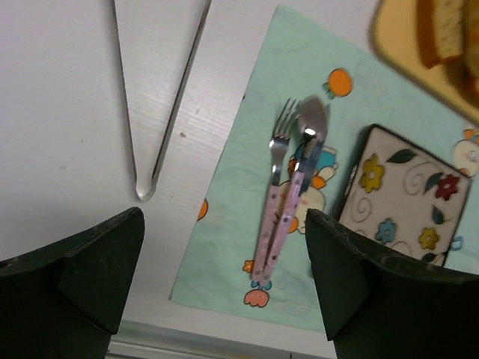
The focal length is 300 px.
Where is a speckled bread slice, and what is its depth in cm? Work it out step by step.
Location: (438, 16)
Opposite edges: (417, 34), (462, 34)
Apparent size = 462 − 417 = 45 px
Actual size ≈ 5.7 cm
Depth = focal length × actual size ÷ apparent size = 300 × 5.7 ÷ 45 = 38.0 cm
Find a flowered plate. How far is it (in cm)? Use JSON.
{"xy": [406, 198], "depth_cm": 40.7}
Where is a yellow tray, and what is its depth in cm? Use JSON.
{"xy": [394, 41], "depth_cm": 38.3}
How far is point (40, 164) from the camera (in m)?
0.28
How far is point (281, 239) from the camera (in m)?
0.35
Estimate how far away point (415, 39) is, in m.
0.39
